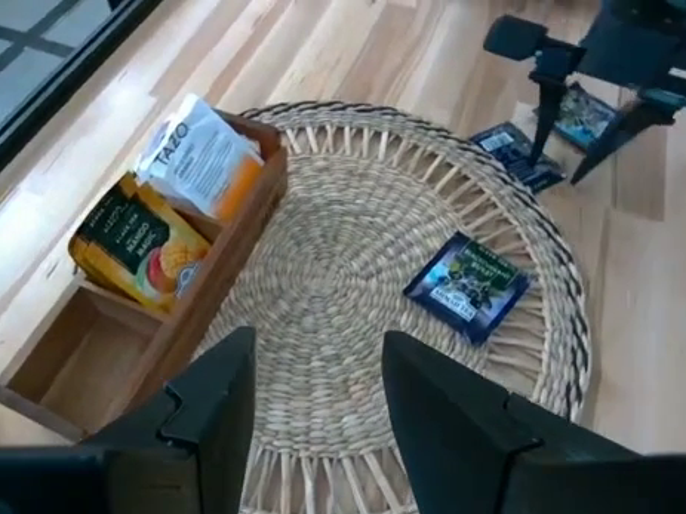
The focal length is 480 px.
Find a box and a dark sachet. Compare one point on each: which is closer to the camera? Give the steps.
Box: pixel (142, 311), depth ≈ 29.2 cm
Dark sachet: pixel (470, 283), depth ≈ 33.7 cm
Comparison: 29.2 < 33.7
Closer to the camera: box
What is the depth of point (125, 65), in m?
0.49
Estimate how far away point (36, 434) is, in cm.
30.0
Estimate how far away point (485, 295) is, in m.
0.33
